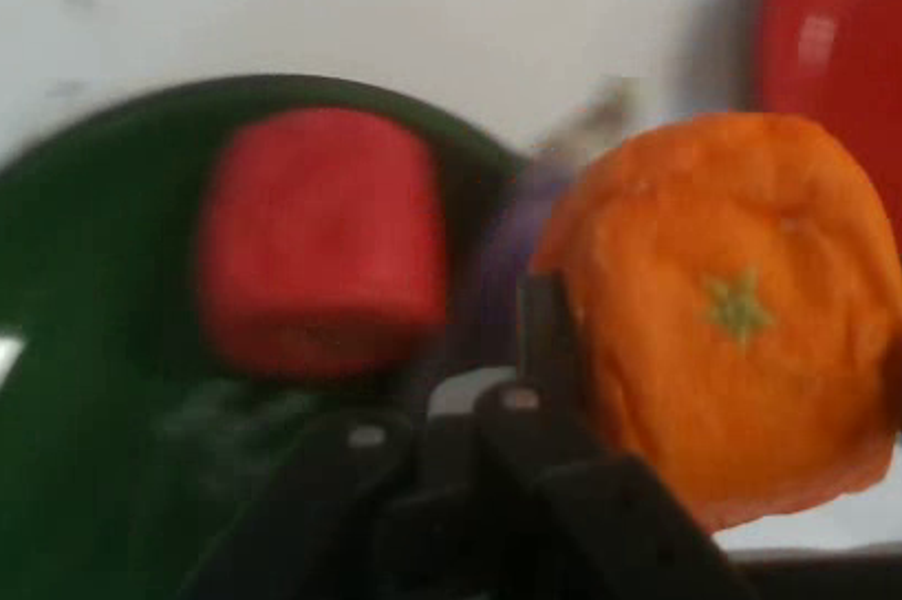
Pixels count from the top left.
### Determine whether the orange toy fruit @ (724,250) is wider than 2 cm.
Yep

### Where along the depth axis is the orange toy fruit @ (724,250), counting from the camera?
Around 16.8 cm

